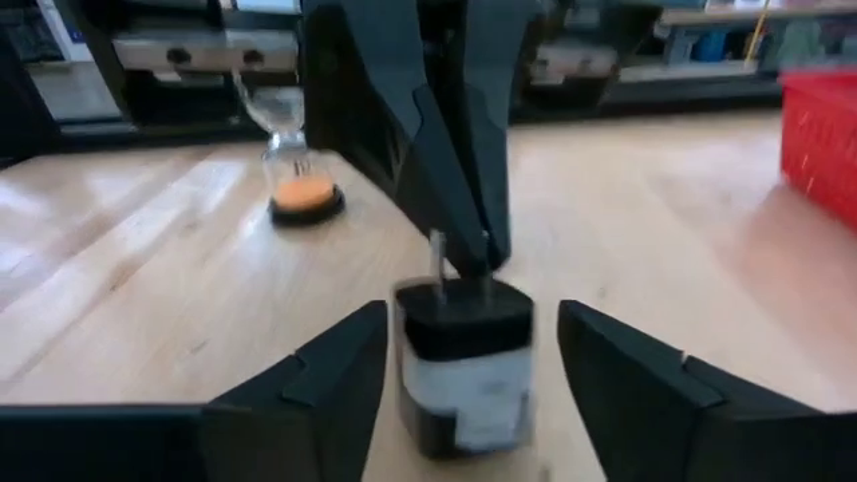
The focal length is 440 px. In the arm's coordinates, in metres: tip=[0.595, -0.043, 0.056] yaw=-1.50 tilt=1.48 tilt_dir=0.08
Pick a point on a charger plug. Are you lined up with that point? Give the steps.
Charger plug: pixel (462, 362)
Going straight down, the gripper lands at: (473, 318)
Error right in the image ~ -0.004 m
Error up in the image ~ -0.014 m
Image right, in the arm's axes = (cos(yaw), sin(yaw)) = (cos(-1.50), sin(-1.50)) = (0.071, -0.997)
Image up, in the arm's axes = (-sin(yaw), cos(yaw)) = (0.997, 0.071)
Move = error right * image right + error up * image up = -0.004 * (0.071, -0.997) + (-0.014) * (0.997, 0.071) = (-0.014, 0.003) m
Goal = tip + move = (0.595, -0.043) + (-0.014, 0.003) = (0.581, -0.040) m
Length of the move = sqrt((-0.014)**2 + 0.003**2) = 0.014 m
Lined up (within 0.02 m)? 0.014 < 0.02, so yes
